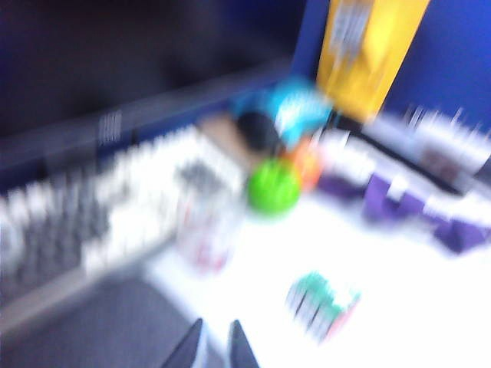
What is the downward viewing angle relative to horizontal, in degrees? around 40°
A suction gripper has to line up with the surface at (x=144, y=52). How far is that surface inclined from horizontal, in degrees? around 89°
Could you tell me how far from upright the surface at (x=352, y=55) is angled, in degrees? around 5°
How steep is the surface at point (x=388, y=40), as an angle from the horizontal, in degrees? around 73°
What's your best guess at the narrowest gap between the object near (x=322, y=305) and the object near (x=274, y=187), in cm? around 11.9 cm
